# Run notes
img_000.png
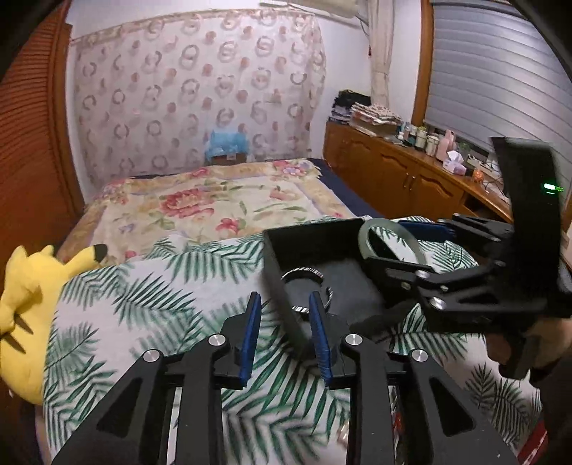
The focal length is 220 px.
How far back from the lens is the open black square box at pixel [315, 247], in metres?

0.261

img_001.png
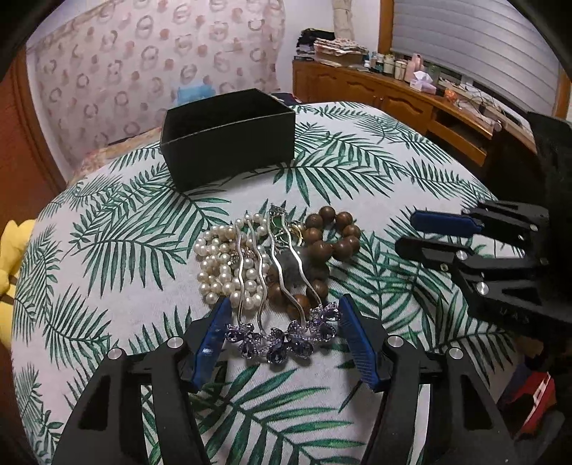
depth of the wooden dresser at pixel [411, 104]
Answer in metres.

0.909

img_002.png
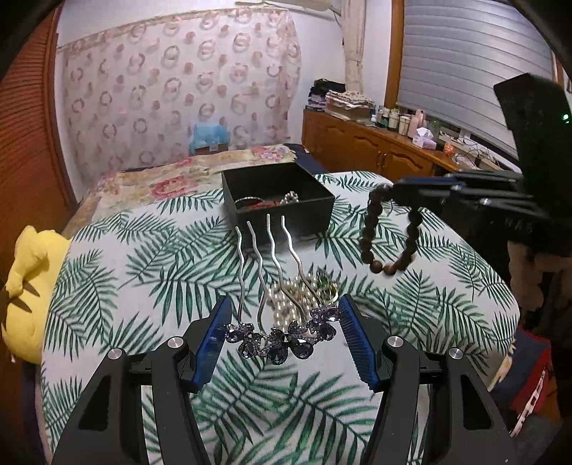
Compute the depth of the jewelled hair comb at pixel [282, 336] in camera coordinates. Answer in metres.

0.113

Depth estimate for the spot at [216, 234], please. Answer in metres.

0.295

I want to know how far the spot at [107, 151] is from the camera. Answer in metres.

1.398

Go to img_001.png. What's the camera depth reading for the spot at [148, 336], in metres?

0.115

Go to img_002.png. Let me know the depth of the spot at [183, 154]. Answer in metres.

1.814

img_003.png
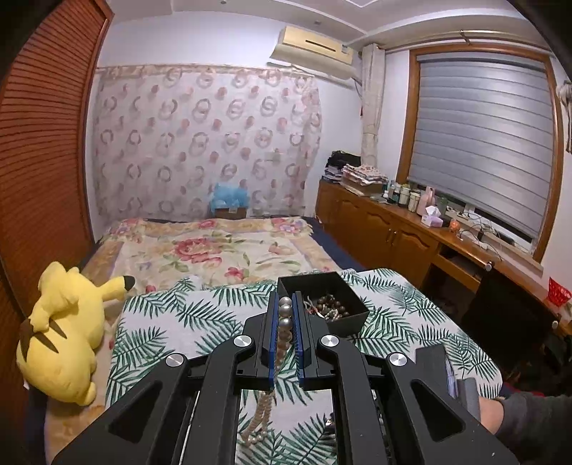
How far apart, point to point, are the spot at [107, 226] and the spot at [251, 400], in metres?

2.339

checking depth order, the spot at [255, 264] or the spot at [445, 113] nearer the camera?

spot at [255, 264]

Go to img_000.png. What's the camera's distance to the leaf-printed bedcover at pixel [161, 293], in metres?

0.221

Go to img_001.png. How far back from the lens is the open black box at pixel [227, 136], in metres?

0.174

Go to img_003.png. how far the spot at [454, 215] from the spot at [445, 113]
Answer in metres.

0.913

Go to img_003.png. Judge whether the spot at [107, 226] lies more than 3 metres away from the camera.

no

